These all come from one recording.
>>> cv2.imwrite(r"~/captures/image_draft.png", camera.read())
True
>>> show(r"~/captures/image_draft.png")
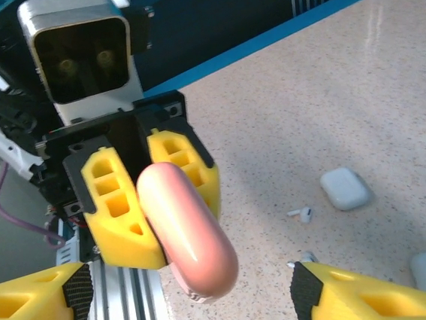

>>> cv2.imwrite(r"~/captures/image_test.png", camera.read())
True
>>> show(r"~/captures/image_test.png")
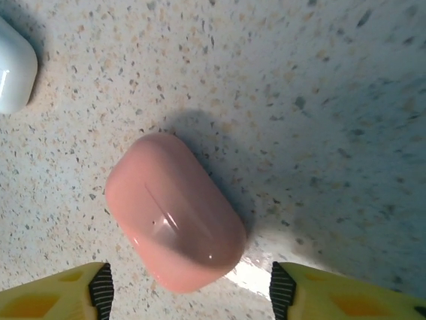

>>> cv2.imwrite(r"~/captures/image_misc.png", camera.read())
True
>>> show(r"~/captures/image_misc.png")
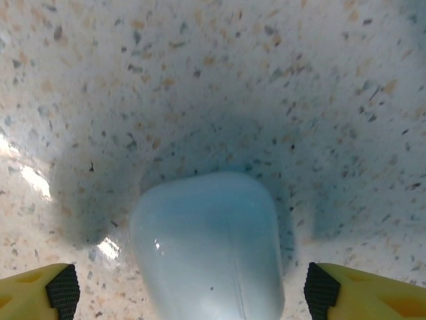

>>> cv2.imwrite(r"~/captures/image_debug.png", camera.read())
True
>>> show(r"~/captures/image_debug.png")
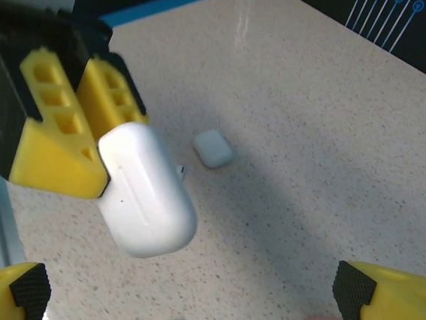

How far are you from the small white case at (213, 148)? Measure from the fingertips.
329 mm

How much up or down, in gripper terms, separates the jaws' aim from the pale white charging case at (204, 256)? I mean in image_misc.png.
14 mm up

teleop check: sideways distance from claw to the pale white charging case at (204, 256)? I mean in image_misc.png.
4 mm right

